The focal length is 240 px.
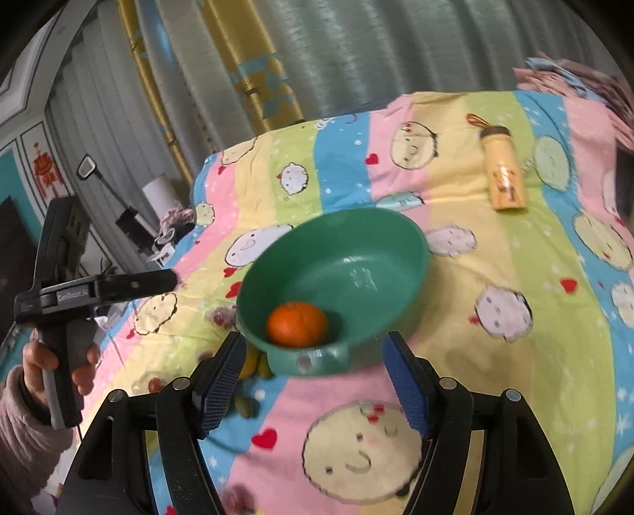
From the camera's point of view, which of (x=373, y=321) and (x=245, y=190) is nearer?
(x=373, y=321)

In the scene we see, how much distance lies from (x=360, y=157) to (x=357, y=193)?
0.261ft

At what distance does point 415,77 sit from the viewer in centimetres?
60.3

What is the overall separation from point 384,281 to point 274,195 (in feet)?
1.297

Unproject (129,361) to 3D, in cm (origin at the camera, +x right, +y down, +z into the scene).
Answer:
(-36.7, 18.0, 35.6)

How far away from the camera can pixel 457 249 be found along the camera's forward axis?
0.288 m

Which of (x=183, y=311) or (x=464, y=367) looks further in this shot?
(x=183, y=311)

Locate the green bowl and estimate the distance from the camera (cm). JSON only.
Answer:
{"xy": [396, 237], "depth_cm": 27.6}

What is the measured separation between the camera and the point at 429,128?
36.5 cm

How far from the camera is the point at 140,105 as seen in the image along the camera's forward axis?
2.890 feet

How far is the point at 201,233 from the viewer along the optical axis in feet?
2.237

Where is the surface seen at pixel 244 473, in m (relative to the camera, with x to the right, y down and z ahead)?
(-0.065, 0.187, 0.160)

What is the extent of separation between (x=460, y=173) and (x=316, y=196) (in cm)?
31.5

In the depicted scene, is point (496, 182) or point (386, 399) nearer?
point (386, 399)

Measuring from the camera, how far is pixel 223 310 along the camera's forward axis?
341 millimetres

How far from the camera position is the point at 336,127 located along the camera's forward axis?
469mm

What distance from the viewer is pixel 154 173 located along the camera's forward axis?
1151 mm

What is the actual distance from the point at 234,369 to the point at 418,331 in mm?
196
